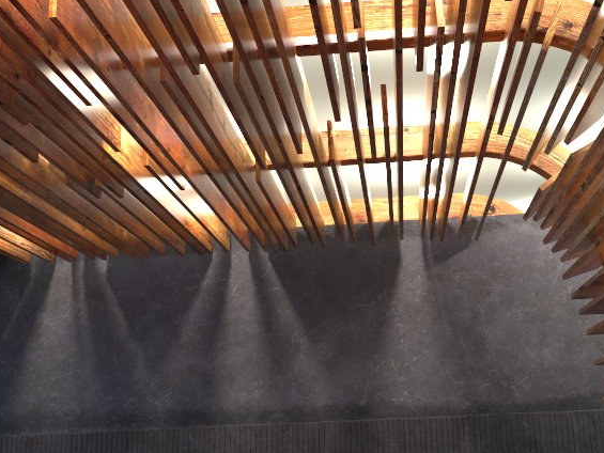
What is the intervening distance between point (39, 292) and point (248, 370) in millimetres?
1662

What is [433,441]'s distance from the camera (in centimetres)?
648

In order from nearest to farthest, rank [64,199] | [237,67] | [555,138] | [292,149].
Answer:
[237,67]
[555,138]
[292,149]
[64,199]

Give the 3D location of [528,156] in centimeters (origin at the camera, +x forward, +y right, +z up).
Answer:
(453, 110, 34)

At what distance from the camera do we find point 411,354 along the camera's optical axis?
663 cm

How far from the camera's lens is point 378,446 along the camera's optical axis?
21.4 feet

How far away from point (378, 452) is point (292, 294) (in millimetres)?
1206

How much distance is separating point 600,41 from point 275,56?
3.93 ft

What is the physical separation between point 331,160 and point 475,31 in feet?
5.03

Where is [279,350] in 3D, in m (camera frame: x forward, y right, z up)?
(6.73, -0.16, -0.86)

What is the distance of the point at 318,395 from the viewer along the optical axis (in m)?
6.64

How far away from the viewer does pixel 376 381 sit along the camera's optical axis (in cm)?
662

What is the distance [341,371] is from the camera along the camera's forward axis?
6.66 m

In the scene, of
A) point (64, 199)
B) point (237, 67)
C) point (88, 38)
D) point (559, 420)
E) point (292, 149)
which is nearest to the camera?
point (88, 38)

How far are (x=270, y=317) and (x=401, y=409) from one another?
109cm

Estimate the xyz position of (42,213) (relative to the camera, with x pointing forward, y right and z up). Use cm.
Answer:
(548, -151, 8)

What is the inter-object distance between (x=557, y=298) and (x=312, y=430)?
6.25 ft

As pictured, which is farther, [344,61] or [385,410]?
[385,410]

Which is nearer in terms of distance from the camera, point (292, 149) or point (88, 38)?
point (88, 38)

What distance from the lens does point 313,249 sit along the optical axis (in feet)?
22.5

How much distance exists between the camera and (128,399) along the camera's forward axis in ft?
22.2

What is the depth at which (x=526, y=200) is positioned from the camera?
840 cm

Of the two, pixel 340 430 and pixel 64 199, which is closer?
pixel 64 199
